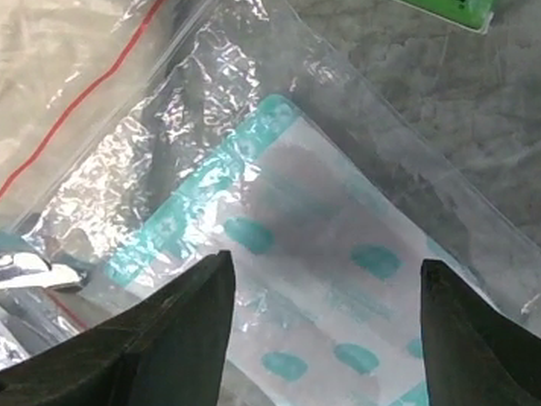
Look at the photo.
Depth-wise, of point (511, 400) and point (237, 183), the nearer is point (511, 400).
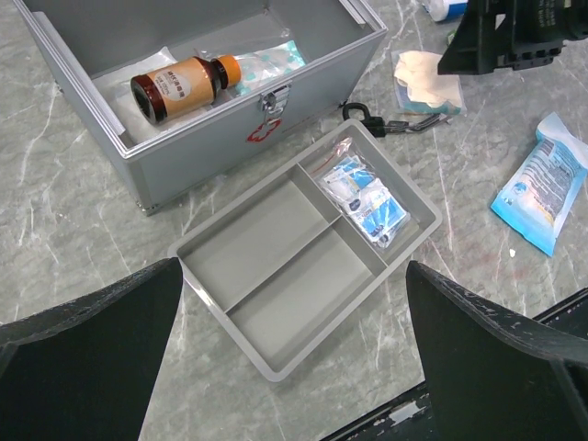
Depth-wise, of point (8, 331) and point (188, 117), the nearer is point (8, 331).
